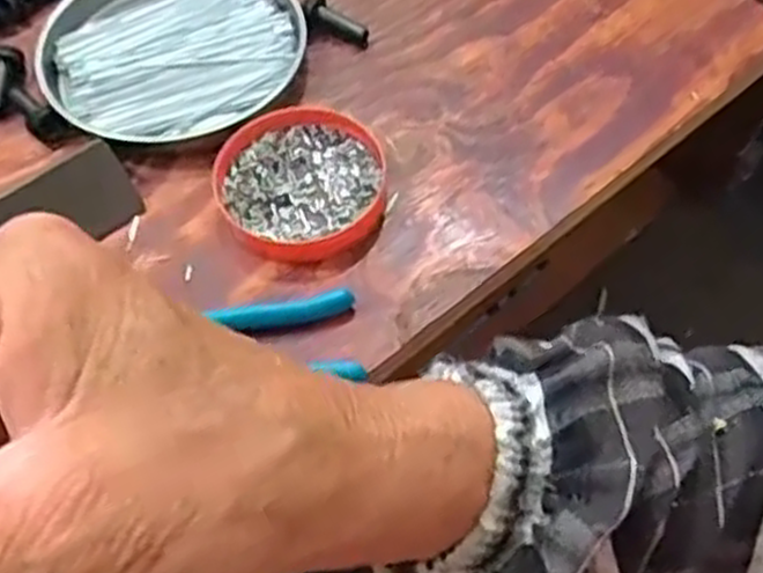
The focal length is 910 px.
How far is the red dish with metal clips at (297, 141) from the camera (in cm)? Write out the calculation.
Edges: (212, 185), (385, 185)
True size ≈ 8.4 cm
Size in the image = 385 - 212 = 173 px
Depth = focal length * true size / size in the image = 910 * 8.4 / 173 = 44.2 cm
